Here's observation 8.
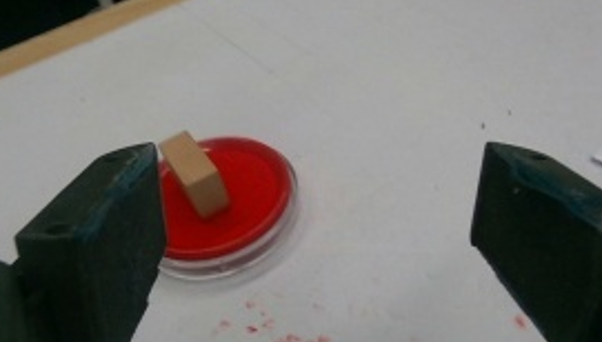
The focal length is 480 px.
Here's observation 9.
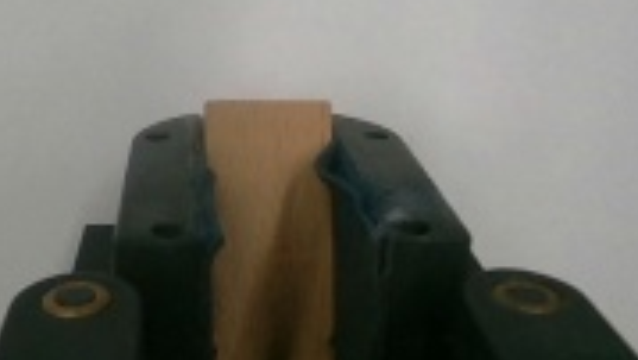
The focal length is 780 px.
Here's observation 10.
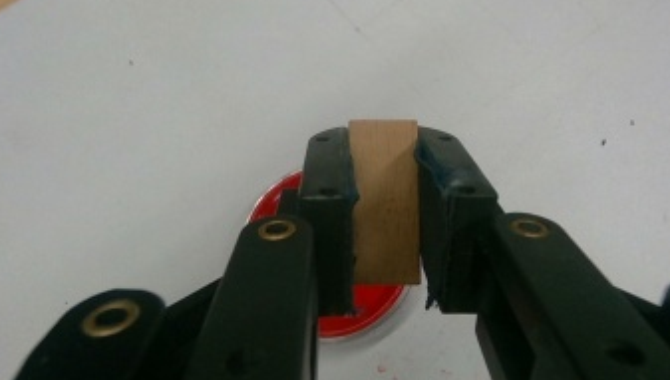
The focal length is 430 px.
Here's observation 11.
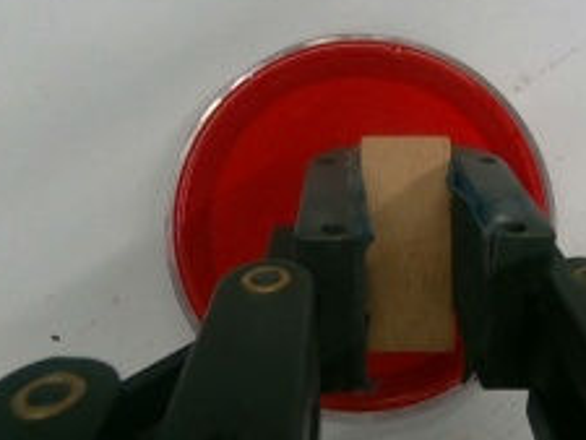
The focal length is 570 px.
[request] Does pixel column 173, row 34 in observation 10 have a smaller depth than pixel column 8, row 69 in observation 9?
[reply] no
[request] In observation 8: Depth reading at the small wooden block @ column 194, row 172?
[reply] 0.199 metres
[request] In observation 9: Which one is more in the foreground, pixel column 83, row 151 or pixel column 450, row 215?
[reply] pixel column 450, row 215
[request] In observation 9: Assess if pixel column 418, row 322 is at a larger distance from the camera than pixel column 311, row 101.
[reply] no
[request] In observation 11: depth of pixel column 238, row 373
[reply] 0.062 metres
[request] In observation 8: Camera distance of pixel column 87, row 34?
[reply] 0.440 metres
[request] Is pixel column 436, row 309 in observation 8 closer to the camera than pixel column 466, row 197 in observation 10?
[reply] no
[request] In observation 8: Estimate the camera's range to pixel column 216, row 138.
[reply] 0.251 metres
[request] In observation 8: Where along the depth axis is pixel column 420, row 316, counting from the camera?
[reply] 0.179 metres
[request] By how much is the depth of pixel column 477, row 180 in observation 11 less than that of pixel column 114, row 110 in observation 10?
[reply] 0.151 metres
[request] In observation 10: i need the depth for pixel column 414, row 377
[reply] 0.186 metres
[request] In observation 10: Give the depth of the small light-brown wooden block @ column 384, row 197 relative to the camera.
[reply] 0.103 metres
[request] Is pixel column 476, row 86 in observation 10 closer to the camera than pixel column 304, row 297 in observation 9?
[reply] no
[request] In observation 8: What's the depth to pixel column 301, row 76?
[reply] 0.308 metres
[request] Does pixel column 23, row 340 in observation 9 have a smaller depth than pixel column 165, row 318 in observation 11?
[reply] yes
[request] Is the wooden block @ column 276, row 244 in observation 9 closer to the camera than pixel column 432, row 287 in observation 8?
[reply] yes
